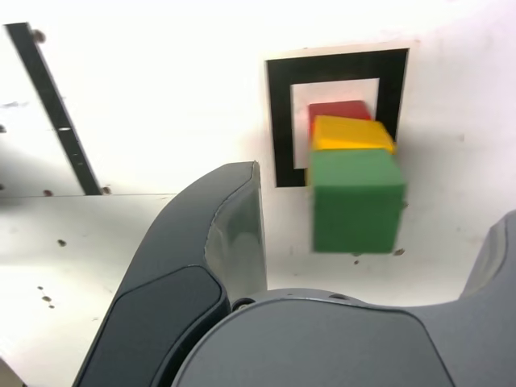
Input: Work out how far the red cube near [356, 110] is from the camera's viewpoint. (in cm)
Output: 23.0 centimeters
